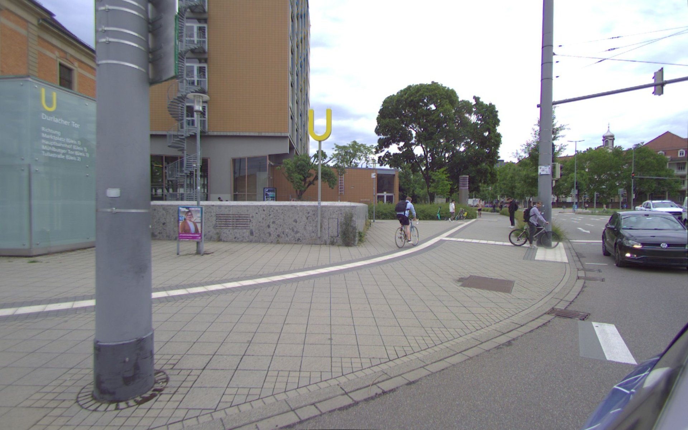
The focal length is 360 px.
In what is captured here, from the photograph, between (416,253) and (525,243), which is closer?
(416,253)

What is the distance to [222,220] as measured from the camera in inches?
489

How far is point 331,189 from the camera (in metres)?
38.4

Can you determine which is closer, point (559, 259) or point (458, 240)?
point (559, 259)

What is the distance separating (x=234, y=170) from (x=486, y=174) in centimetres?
3405

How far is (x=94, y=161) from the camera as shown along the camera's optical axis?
10.5 m

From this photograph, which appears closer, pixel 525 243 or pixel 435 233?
pixel 525 243

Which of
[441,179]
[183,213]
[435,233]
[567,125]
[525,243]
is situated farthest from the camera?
[441,179]

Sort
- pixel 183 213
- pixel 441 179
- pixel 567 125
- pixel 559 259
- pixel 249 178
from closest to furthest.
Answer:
pixel 183 213
pixel 559 259
pixel 567 125
pixel 249 178
pixel 441 179

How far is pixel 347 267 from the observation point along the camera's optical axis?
8.08 metres

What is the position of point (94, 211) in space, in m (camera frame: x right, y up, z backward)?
(-7.19, -0.01, -10.43)

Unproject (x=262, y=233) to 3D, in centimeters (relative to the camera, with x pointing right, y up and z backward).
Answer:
(-263, -73, -1223)

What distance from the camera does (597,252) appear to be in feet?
39.9

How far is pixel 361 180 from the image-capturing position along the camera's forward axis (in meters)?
38.9

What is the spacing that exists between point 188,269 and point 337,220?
5611mm

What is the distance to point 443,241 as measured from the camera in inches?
537

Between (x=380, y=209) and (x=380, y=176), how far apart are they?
1293 cm

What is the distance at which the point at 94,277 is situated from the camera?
649 centimetres

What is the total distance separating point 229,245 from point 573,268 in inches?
380

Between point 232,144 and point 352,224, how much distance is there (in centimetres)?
2537

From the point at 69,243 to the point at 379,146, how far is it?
187 feet

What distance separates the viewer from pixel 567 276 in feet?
26.4

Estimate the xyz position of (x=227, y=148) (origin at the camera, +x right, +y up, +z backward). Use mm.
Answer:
(-10720, 5735, -33938)
